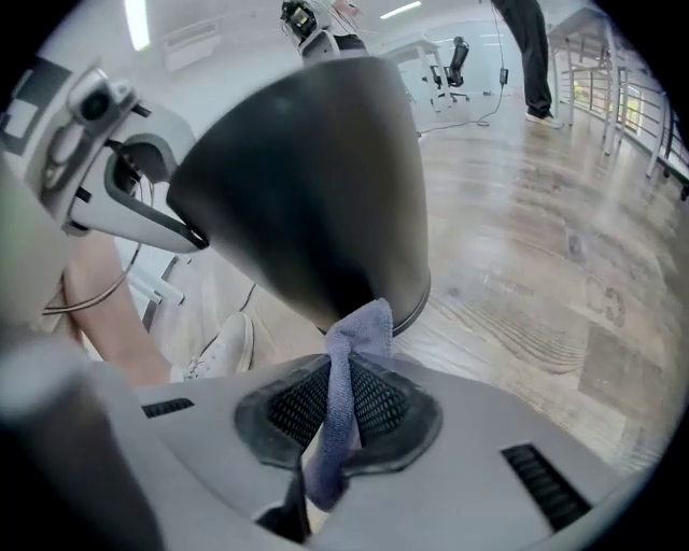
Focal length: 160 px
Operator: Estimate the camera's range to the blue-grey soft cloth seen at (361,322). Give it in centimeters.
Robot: 11.5
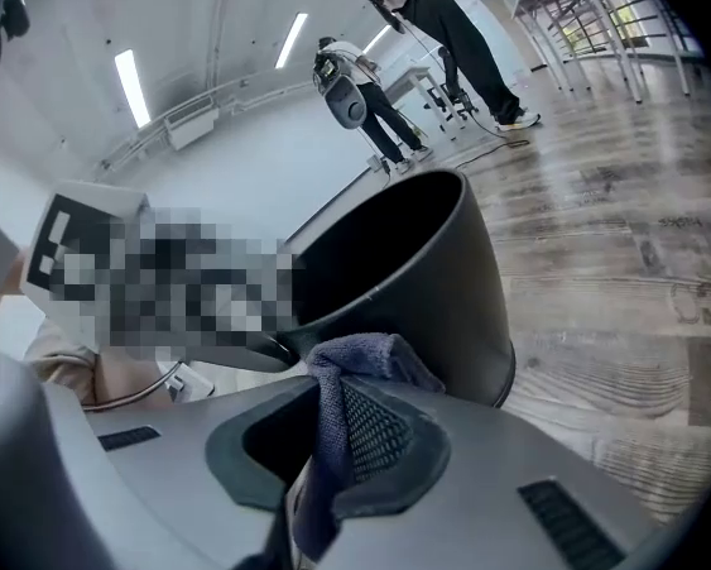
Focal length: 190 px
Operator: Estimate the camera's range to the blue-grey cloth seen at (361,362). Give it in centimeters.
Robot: 10.3
